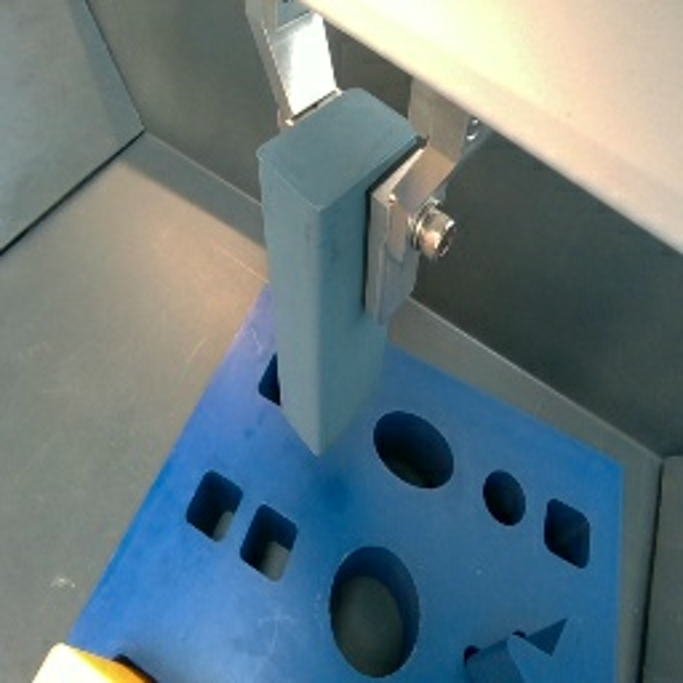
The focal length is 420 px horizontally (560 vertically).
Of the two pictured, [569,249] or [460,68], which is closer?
[460,68]

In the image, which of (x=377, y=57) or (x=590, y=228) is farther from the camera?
(x=377, y=57)

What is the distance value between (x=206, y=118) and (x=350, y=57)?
156 millimetres

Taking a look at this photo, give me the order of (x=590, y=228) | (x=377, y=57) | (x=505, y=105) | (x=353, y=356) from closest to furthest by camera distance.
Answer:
(x=505, y=105) → (x=353, y=356) → (x=590, y=228) → (x=377, y=57)

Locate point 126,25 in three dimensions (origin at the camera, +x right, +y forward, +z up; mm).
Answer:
(-195, 387, 223)

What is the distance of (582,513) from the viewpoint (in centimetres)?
21.9

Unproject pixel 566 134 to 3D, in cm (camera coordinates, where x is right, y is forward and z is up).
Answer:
(3.7, 6.6, 2.5)

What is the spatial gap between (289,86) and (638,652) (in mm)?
289

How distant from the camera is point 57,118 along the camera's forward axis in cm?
38.1

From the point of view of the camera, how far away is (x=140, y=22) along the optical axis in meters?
0.379

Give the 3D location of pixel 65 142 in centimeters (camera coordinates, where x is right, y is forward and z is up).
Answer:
(-25.0, 38.4, 13.9)

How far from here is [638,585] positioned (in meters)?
0.251

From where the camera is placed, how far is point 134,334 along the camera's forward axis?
31.9 centimetres

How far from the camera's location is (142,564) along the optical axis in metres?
0.201

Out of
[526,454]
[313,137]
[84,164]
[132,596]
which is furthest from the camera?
[84,164]

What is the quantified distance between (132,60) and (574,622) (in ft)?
1.550

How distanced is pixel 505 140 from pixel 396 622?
230mm

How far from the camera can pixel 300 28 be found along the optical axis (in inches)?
4.70

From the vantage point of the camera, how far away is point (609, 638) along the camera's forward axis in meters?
0.194

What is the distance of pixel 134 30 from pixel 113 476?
31.0 centimetres

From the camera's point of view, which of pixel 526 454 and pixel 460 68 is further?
pixel 526 454

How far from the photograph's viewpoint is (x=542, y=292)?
11.24 inches

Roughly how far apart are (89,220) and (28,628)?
0.826 feet
